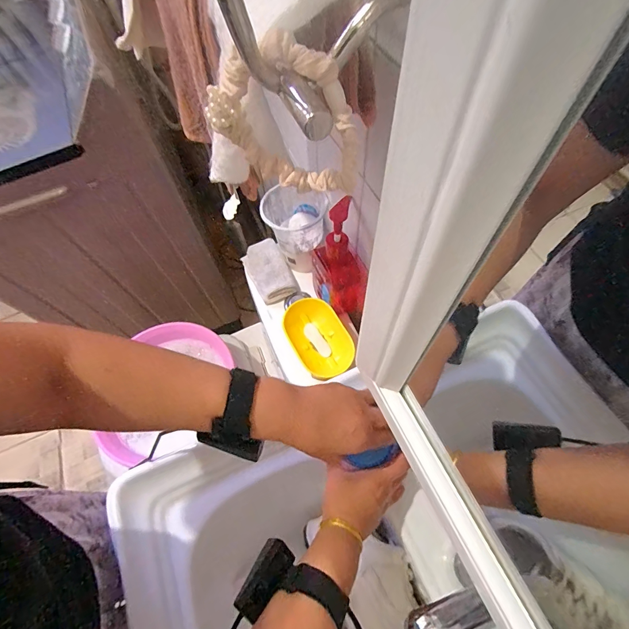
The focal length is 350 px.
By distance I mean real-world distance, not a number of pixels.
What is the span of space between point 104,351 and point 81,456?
4.730ft

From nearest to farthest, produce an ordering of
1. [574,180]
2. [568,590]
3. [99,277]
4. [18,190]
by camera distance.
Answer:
1. [574,180]
2. [568,590]
3. [18,190]
4. [99,277]

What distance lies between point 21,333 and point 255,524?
428mm

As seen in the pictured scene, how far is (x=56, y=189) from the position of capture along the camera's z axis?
0.698 meters

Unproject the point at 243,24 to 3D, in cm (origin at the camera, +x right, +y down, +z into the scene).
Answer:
(-2.3, -9.6, 11.5)

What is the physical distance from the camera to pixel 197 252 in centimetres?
115.7

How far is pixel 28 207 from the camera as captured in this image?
709mm

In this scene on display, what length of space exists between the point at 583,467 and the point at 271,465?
0.401m

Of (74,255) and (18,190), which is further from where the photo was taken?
(74,255)

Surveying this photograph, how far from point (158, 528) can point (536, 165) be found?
619mm

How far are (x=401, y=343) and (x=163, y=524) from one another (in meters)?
0.520

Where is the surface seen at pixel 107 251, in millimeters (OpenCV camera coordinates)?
(-543, -166, 921)

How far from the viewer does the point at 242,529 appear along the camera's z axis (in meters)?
0.538

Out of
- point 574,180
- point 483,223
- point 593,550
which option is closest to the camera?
point 483,223

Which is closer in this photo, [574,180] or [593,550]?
[574,180]

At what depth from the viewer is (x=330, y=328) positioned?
0.633m

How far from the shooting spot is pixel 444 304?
13.4 cm

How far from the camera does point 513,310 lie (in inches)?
24.05

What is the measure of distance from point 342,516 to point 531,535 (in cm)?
32.6

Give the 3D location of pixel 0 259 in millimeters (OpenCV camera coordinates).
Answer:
(-737, -129, 828)

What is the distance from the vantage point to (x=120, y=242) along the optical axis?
36.07 inches

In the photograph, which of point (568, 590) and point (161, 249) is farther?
point (161, 249)

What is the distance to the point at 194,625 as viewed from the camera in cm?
50.0
